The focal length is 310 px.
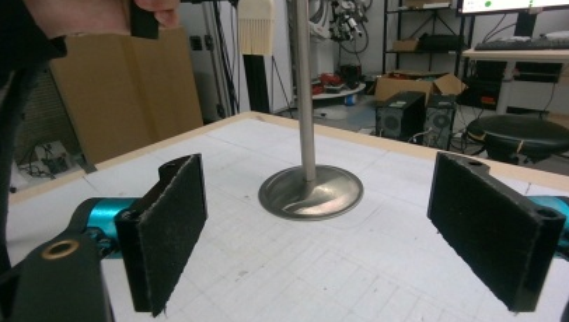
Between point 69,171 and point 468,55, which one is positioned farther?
point 69,171

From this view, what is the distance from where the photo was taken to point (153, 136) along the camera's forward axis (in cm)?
205.2

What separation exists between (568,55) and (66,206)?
5.400ft

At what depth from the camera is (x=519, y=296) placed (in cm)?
6.5

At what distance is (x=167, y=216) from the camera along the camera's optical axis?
2.99 inches

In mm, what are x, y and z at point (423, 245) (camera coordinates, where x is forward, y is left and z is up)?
(317, -146, -89)

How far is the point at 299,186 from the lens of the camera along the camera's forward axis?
0.434 metres

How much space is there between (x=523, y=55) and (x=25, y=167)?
9.587 feet

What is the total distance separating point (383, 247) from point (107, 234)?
11.77 inches

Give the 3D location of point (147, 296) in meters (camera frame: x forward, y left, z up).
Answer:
(0.068, 0.031, -0.030)

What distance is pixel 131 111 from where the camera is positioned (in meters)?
1.897

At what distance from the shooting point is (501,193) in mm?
69

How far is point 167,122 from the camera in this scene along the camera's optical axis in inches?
83.42

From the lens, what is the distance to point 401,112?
5.414 ft

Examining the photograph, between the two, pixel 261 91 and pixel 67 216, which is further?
pixel 261 91

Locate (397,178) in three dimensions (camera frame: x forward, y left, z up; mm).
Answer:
(444, -165, -26)

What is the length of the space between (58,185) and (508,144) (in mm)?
1234

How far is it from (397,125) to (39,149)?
7.838 ft

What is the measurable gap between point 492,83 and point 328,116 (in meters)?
1.324

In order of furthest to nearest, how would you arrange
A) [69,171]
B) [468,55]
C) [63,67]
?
[69,171], [63,67], [468,55]

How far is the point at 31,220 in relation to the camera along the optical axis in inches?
17.20

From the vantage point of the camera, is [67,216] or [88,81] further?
[88,81]

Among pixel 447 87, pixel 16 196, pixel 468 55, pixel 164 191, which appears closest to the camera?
pixel 164 191
